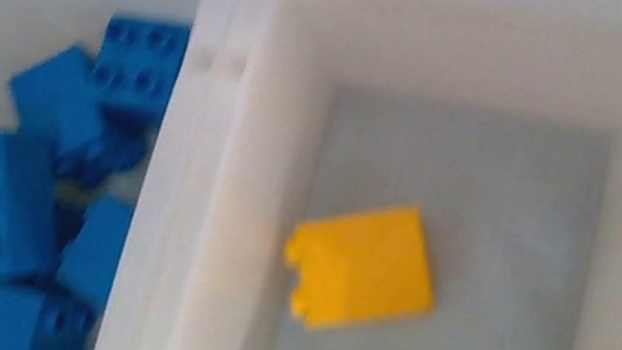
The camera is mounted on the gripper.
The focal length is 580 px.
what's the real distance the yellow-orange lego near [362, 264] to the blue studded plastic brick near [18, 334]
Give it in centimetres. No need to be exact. 12 centimetres
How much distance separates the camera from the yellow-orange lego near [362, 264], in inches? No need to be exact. 7 inches
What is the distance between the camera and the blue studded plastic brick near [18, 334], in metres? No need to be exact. 0.20 metres
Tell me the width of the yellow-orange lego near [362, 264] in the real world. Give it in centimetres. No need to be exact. 4 centimetres
